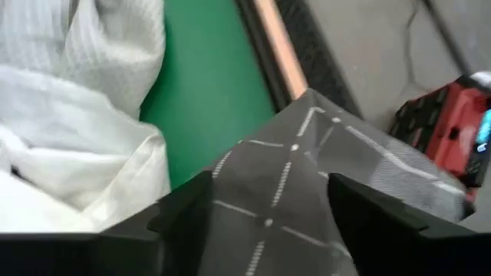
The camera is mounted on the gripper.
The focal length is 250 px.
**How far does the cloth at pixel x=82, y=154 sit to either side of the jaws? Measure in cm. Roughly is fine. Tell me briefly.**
Best guess: 15 cm to the left.

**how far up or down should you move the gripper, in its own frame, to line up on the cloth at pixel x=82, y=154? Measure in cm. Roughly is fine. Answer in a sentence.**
It's 3 cm down in the gripper's frame.

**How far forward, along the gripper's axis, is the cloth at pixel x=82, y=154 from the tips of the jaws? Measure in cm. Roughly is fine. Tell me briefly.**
Around 10 cm forward.

